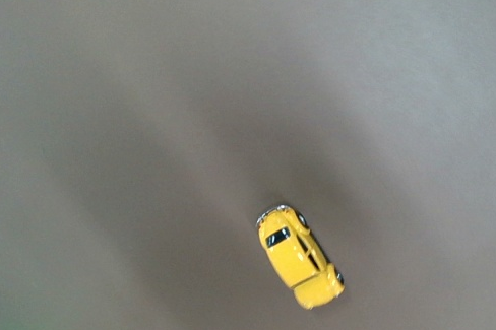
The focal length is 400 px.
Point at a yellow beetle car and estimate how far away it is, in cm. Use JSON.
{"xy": [295, 253], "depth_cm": 36.3}
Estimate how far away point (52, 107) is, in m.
0.407
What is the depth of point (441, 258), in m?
0.376
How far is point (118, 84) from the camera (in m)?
0.388
